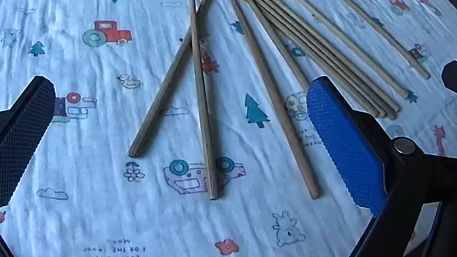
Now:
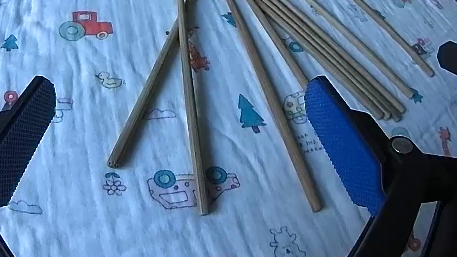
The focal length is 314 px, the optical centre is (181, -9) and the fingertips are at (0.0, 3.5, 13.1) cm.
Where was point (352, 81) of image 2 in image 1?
[349, 83]
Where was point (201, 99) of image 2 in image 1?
[212, 98]
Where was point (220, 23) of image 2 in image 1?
[229, 31]
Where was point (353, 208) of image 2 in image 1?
[349, 198]
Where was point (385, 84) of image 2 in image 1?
[381, 86]
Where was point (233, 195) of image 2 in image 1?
[239, 182]
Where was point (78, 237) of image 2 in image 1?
[101, 220]
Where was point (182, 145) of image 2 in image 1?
[195, 138]
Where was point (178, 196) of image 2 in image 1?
[190, 183]
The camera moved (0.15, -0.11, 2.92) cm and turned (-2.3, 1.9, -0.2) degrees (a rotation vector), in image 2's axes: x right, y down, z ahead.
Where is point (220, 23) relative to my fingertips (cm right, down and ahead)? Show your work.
Same point in image 1: (229, 31)
Lens distortion: small
Without the rotation = (229, 31) rotated by (2.3, -1.9, 0.2) degrees = (218, 18)
Disparity in y = 18 − 23 = -5 px, too small to triangulate
Depth ≈ 28.1 cm
Right of the camera = (x − centre x) × depth ÷ focal length = (220 − 181) × 28.1 ÷ 314 = 3.5 cm
Down from the camera = (y − centre y) × depth ÷ focal length = (23 − (-9)) × 28.1 ÷ 314 = 2.9 cm
Offset = (right, down, depth) − fingertips = (3.5, 2.9, 28.1) − (0.0, 3.5, 13.1) = (3.5, -0.6, 15.0) cm
If I closed now, would that point be between the fingertips? no
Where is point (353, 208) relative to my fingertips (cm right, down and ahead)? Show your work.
Same point in image 1: (349, 198)
Lens distortion: too large to triangulate
Depth ≈ 15.1 cm
Right of the camera ≈ 11.7 cm
Down from the camera ≈ 14.8 cm
Offset = (right, down, depth) − fingertips = (11.7, 14.8, 15.1) − (0.0, 3.5, 13.1) = (11.7, 11.3, 2.0) cm
If I closed now, would that point be between the fingertips? no
